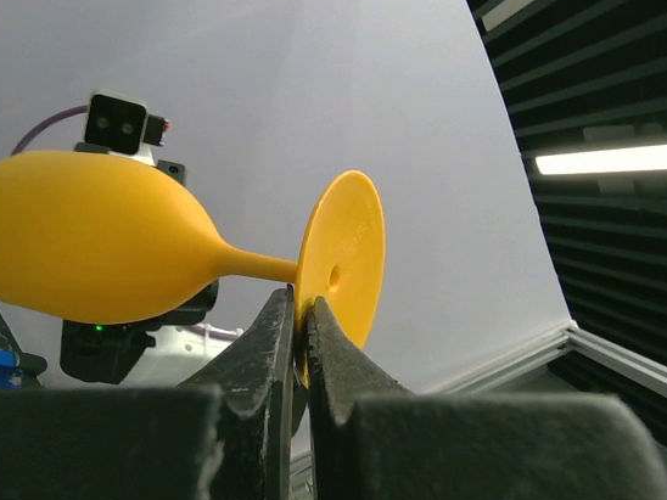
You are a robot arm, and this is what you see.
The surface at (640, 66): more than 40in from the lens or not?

Yes

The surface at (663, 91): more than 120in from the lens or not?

No

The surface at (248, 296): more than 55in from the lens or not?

No

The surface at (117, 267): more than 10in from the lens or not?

No

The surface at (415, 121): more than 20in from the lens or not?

Yes

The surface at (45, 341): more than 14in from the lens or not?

Yes

